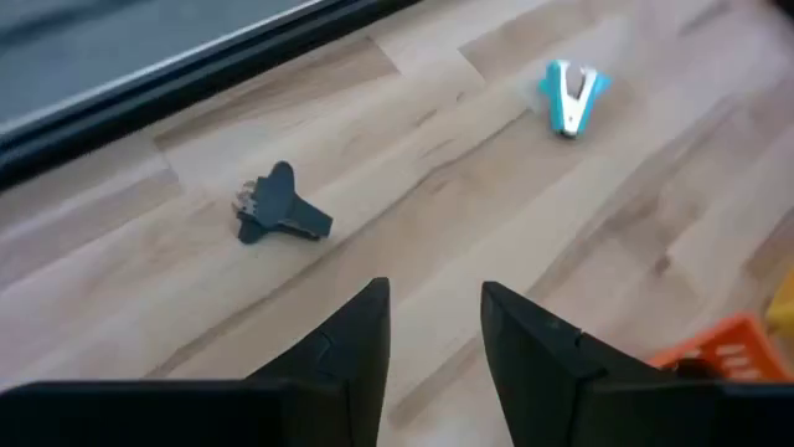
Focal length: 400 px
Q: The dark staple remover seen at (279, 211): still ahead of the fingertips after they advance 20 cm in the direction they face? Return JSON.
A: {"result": false}
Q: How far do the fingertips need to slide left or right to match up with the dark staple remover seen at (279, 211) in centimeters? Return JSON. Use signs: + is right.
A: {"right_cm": -7.3}
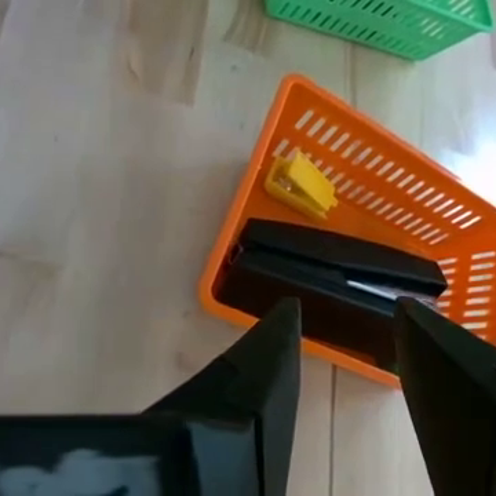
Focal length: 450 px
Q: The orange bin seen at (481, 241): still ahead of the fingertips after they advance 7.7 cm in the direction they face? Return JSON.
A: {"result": true}
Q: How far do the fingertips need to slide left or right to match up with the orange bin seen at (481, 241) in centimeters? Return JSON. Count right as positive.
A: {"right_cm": 8.3}
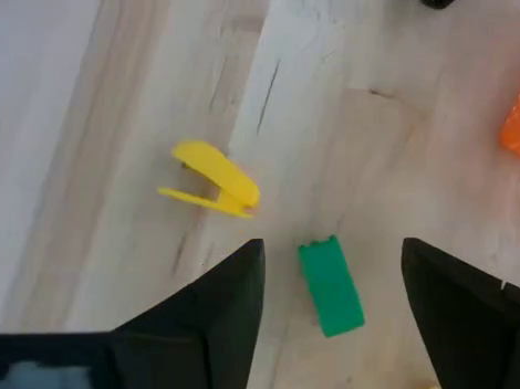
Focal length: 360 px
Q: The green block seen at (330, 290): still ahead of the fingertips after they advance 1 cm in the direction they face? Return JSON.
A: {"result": true}
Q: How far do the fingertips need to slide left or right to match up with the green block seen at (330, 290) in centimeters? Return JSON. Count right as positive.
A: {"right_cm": -0.2}
